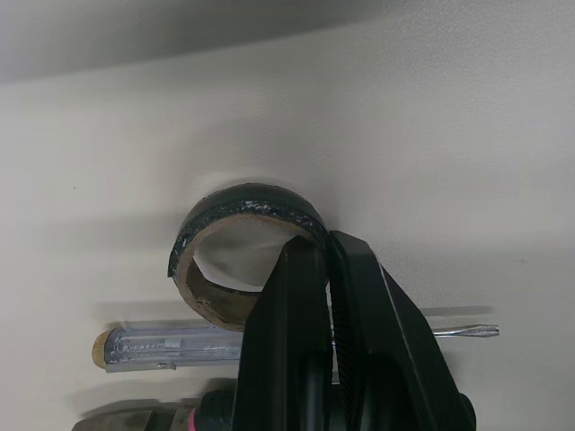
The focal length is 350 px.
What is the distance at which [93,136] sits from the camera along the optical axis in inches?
3.36

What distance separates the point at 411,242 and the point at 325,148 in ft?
0.122

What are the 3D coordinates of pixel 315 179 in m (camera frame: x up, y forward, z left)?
(0.010, 0.089, -0.007)

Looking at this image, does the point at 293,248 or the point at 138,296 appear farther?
the point at 138,296

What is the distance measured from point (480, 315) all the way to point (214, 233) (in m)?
0.087

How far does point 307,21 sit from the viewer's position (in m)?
0.072

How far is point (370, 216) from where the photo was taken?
94 millimetres

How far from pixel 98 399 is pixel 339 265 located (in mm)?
126

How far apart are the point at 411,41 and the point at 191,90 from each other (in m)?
0.048

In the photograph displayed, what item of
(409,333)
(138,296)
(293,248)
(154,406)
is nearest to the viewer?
(409,333)

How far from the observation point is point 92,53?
0.075 metres

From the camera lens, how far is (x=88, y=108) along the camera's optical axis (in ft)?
0.268

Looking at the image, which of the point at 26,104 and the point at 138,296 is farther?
the point at 138,296

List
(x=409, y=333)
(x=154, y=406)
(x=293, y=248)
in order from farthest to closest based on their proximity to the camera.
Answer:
(x=154, y=406), (x=293, y=248), (x=409, y=333)

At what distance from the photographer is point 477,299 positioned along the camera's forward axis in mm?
109

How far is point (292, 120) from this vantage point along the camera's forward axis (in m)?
0.082

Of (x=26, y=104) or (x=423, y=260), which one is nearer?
(x=26, y=104)

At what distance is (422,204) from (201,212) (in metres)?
0.057

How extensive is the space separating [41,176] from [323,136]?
0.074 metres

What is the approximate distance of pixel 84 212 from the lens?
0.097 meters

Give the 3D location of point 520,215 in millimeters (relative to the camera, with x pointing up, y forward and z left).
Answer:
(0, 92, -61)

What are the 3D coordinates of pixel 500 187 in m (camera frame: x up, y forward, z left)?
(0.008, 0.088, -0.053)

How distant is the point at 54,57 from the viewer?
0.076m
